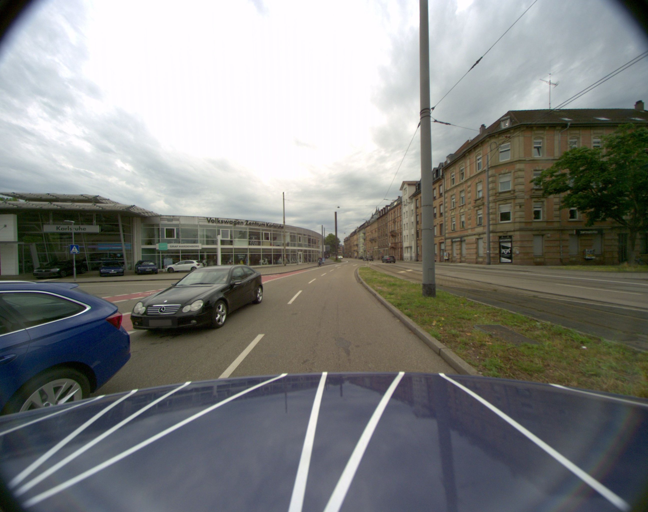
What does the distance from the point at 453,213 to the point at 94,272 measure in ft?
157

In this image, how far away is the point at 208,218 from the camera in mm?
30901

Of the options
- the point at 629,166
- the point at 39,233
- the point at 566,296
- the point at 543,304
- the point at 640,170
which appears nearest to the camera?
the point at 543,304

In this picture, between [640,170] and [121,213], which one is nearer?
[640,170]

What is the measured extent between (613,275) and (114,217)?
159 feet

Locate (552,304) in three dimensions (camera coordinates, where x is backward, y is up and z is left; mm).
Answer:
(-7279, -1456, -7252)

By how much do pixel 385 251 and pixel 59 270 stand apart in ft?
225

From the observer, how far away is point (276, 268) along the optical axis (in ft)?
109

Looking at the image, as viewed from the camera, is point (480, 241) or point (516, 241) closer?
point (516, 241)

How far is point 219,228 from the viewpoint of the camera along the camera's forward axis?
1294 inches

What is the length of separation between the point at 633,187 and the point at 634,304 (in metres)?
17.6

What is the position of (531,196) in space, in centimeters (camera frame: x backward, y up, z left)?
(-2507, 682, -2267)

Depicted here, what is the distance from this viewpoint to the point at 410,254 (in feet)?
173

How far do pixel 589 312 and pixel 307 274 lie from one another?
18.4m

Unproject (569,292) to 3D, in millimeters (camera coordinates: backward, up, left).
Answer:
(-9222, -1392, -9888)

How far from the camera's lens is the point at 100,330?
249 cm

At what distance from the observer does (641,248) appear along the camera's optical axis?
1020 inches

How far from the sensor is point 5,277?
22216 millimetres

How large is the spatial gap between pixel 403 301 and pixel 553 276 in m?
15.5

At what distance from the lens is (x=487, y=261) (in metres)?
28.0

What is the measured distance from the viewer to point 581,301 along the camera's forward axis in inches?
300

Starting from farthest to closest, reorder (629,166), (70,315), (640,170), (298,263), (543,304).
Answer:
(298,263), (640,170), (629,166), (543,304), (70,315)
